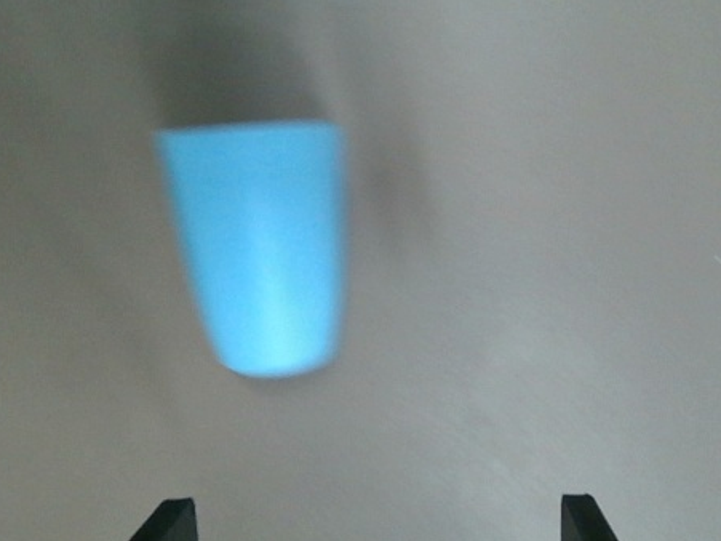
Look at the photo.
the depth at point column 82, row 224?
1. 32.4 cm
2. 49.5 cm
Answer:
1. 32.4 cm
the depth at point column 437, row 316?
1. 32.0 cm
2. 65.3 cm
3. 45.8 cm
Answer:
1. 32.0 cm
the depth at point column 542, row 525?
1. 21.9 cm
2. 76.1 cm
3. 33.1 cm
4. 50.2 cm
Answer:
3. 33.1 cm
